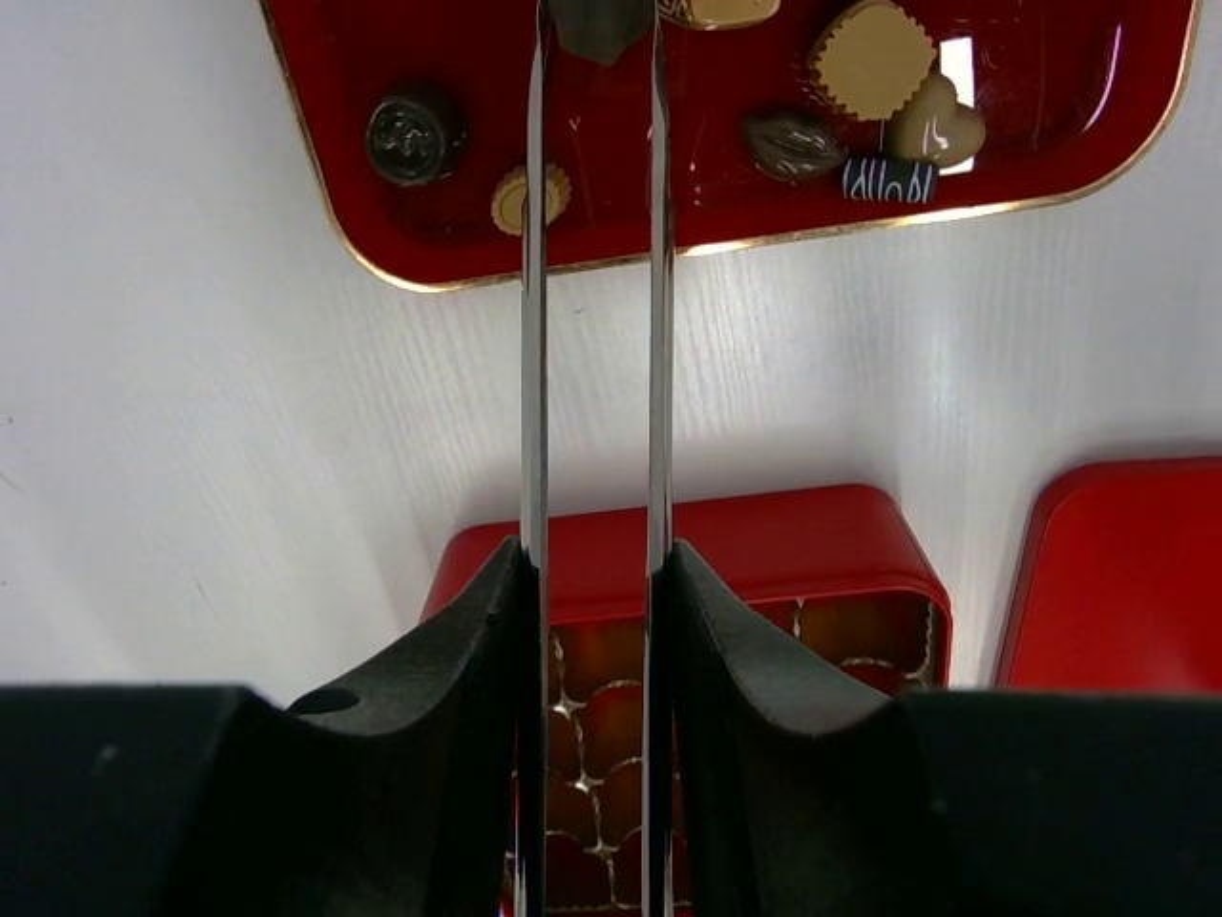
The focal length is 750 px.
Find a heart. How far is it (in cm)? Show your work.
Location: (940, 132)
Opposite edges: (906, 105), (967, 160)
Apparent size = sqrt((967 - 906)**2 + (160 - 105)**2) = 82 px
Physical size ~ 2.4 cm
Distance from the camera = focal length * physical size / apparent size = 750 * 2.4 / 82 = 22.0 cm
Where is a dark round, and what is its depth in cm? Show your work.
Location: (417, 128)
Opposite edges: (416, 86), (416, 184)
Apparent size = 184 - 86 = 98 px
Physical size ~ 2.6 cm
Distance from the camera = focal length * physical size / apparent size = 750 * 2.6 / 98 = 19.9 cm
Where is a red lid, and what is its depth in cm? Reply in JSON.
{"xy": [1114, 612], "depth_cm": 30.5}
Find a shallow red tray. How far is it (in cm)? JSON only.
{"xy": [1079, 77], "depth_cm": 21.2}
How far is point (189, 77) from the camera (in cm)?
22.1
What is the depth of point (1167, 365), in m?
0.26
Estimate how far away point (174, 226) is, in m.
0.24
